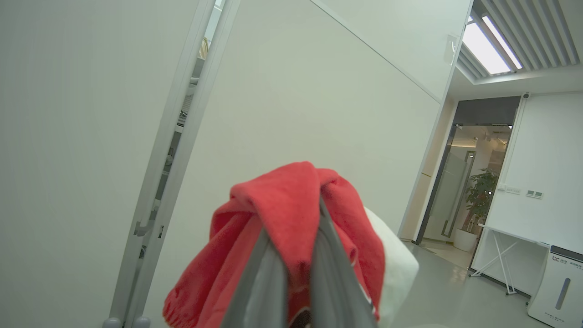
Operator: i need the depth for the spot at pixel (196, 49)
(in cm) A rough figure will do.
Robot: 55 cm
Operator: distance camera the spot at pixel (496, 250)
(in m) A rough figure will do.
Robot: 2.60 m
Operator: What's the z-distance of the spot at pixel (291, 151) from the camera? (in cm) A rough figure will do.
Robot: 71 cm
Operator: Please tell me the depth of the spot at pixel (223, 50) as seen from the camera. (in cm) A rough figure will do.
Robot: 58 cm
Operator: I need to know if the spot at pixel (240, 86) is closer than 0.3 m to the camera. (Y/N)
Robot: N
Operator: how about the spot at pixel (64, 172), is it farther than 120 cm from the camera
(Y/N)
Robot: N
